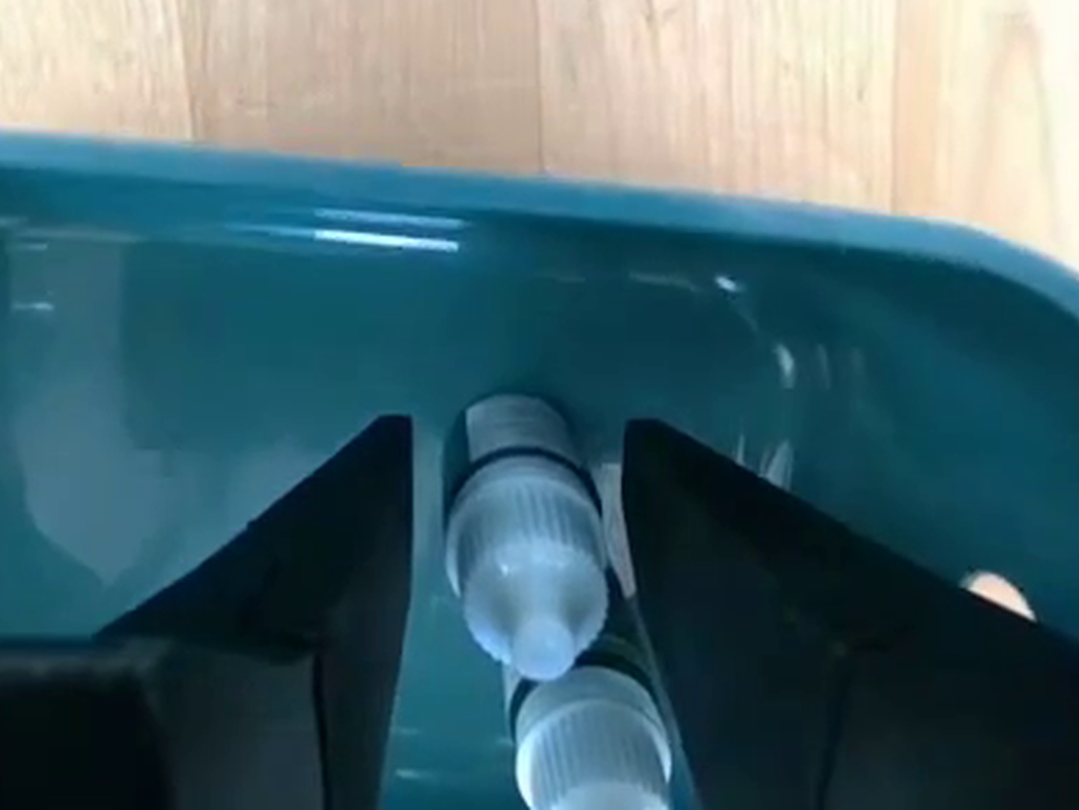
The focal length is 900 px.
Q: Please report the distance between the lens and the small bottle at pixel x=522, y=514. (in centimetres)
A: Roughly 9.5 cm from the viewpoint.
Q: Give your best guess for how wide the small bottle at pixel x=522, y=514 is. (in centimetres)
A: 1.7 cm, roughly.
